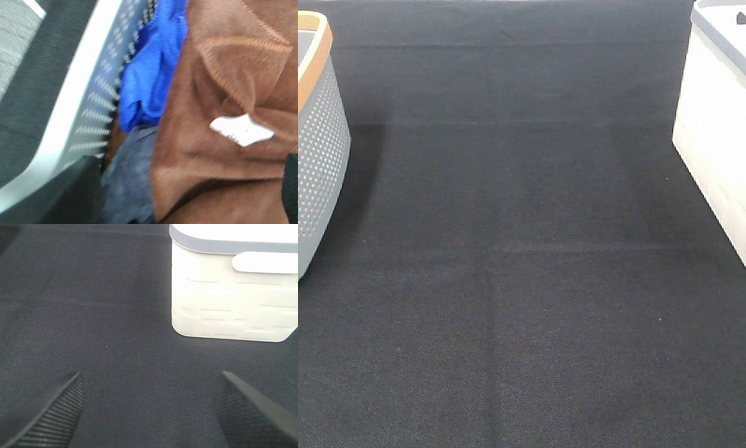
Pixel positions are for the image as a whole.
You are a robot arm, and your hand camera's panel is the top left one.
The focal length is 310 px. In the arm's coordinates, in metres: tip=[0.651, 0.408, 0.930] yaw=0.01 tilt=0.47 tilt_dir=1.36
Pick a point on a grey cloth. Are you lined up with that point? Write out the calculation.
Grey cloth: pixel (125, 197)
Spot straight below the gripper: (171, 153)
Gap right in the picture ≈ -0.033 m
Gap up in the picture ≈ -0.040 m
Picture right, in the arm's axes = (cos(yaw), sin(yaw)) = (cos(0.01), sin(0.01)) = (1.000, 0.010)
Picture up, in the arm's axes = (-sin(yaw), cos(yaw)) = (-0.010, 1.000)
Move = gap right · picture right + gap up · picture up = -0.033 · (1.000, 0.010) + (-0.040) · (-0.010, 1.000) = (-0.033, -0.040) m
Goal = tip + move = (0.651, 0.408) + (-0.033, -0.040) = (0.618, 0.368) m
Distance to move = √((-0.033)² + (-0.040)²) = 0.052 m
Lined up (within 0.02 m)? 0.052 ≥ 0.02, so no
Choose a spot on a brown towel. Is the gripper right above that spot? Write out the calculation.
Brown towel: pixel (243, 115)
Spot straight below the gripper: (171, 153)
Gap right in the picture ≈ 0.037 m
Gap up in the picture ≈ 0.026 m
Picture right, in the arm's axes = (cos(yaw), sin(yaw)) = (cos(0.01), sin(0.01)) = (1.000, 0.010)
Picture up, in the arm's axes = (-sin(yaw), cos(yaw)) = (-0.010, 1.000)
Move = gap right · picture right + gap up · picture up = 0.037 · (1.000, 0.010) + 0.026 · (-0.010, 1.000) = (0.037, 0.026) m
Goal = tip + move = (0.651, 0.408) + (0.037, 0.026) = (0.688, 0.434) m
Distance to move = √(0.037² + 0.026²) = 0.045 m
Lined up (within 0.02 m)? 0.045 ≥ 0.02, so no
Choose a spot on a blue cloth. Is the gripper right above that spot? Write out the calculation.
Blue cloth: pixel (152, 65)
Spot straight below the gripper: (171, 153)
Gap right in the picture ≈ -0.015 m
Gap up in the picture ≈ 0.068 m
Picture right, in the arm's axes = (cos(yaw), sin(yaw)) = (cos(0.01), sin(0.01)) = (1.000, 0.010)
Picture up, in the arm's axes = (-sin(yaw), cos(yaw)) = (-0.010, 1.000)
Move = gap right · picture right + gap up · picture up = -0.015 · (1.000, 0.010) + 0.068 · (-0.010, 1.000) = (-0.016, 0.068) m
Goal = tip + move = (0.651, 0.408) + (-0.016, 0.068) = (0.635, 0.476) m
Distance to move = √((-0.016)² + 0.068²) = 0.070 m
Lined up (within 0.02 m)? 0.070 ≥ 0.02, so no
